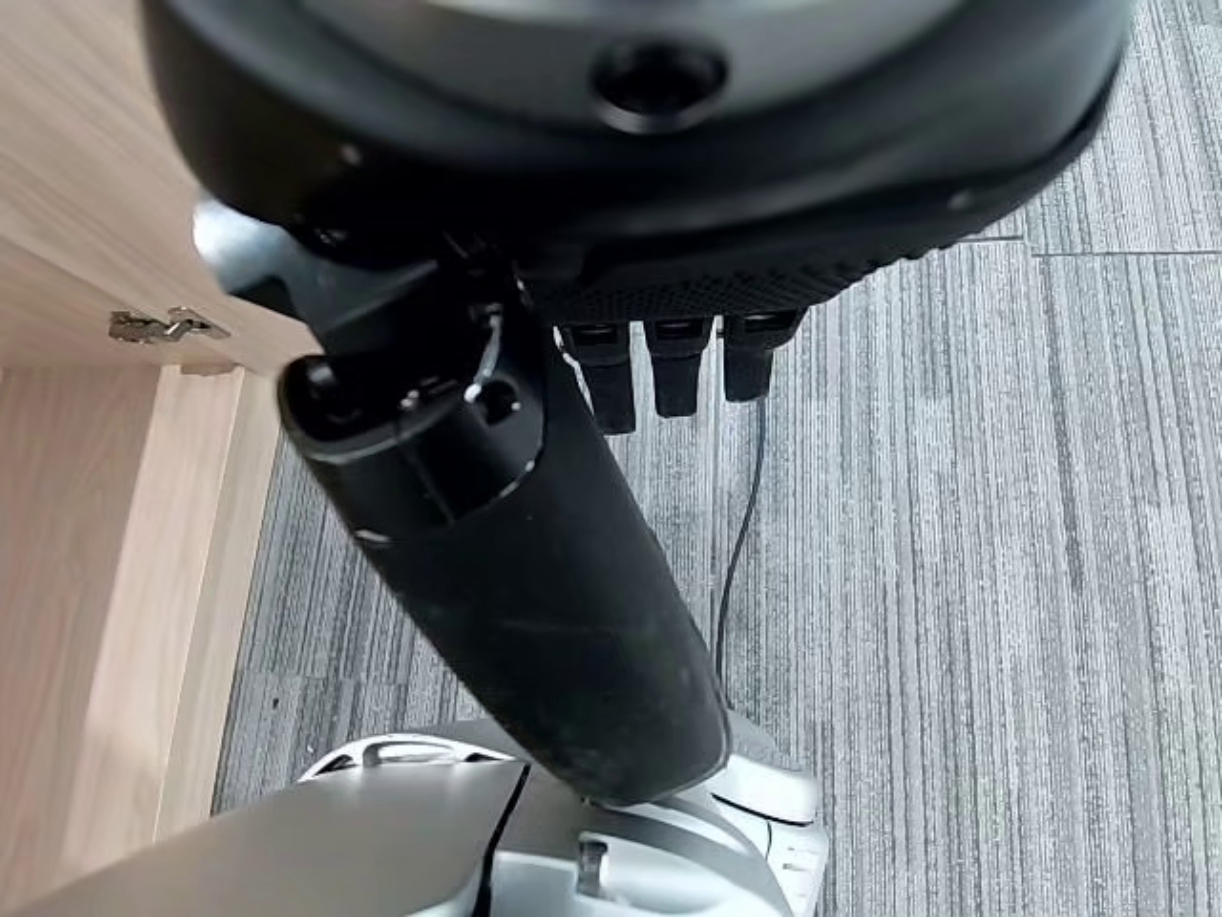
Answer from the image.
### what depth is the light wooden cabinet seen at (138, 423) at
617mm

